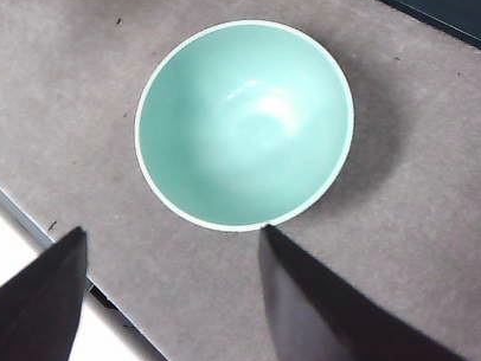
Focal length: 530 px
[INFO] the teal bowl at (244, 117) left-right relation to gripper: right
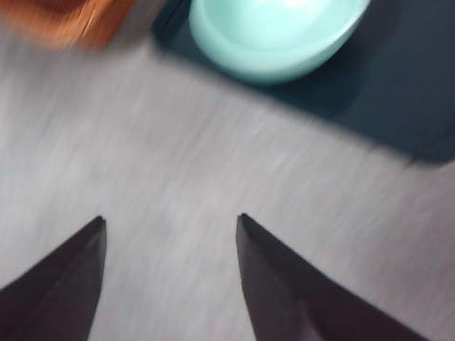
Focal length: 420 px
[INFO] the dark tray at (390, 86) left-right relation to gripper: right
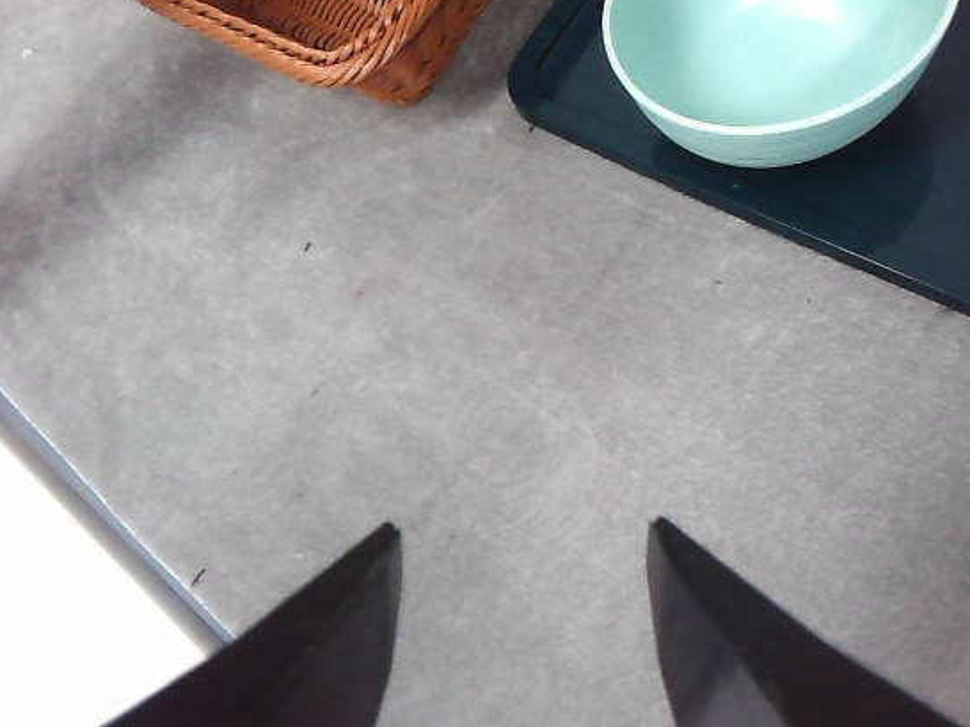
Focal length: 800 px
[INFO] the basket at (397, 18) left-right relation to gripper: left
